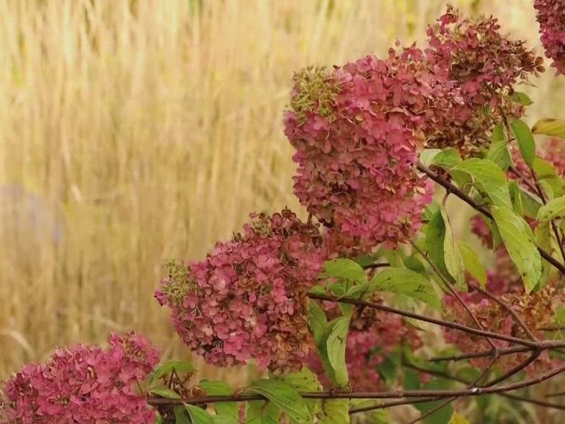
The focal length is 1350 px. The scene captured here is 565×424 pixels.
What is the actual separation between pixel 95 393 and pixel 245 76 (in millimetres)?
2115

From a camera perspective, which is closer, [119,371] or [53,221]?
[119,371]

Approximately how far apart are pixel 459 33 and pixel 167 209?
6.21ft

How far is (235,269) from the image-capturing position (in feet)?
3.92

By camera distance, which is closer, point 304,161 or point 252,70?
point 304,161

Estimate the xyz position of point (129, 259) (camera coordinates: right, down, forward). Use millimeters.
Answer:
(-358, 112, 3182)

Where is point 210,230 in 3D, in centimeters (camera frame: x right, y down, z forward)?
(-16, 4, 308)

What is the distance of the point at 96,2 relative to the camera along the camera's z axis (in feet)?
11.4

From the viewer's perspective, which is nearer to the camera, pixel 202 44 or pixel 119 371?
pixel 119 371

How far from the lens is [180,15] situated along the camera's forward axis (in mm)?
3394

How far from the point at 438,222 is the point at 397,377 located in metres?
0.64

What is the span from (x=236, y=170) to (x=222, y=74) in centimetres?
26

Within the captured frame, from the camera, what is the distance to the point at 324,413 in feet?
4.35

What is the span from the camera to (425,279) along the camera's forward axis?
4.06 ft

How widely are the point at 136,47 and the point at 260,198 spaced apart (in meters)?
0.54

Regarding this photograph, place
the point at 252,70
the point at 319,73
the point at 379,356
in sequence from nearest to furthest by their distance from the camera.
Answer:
the point at 319,73 → the point at 379,356 → the point at 252,70

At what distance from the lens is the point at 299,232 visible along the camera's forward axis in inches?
48.2

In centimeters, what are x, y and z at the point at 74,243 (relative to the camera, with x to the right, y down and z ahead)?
(-50, 8, 325)

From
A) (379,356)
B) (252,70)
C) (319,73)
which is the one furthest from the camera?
(252,70)

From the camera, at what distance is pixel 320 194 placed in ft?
3.88

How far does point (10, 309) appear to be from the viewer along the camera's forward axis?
3.33m

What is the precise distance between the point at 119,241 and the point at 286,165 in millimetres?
432

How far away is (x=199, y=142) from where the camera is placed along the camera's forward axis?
3143mm
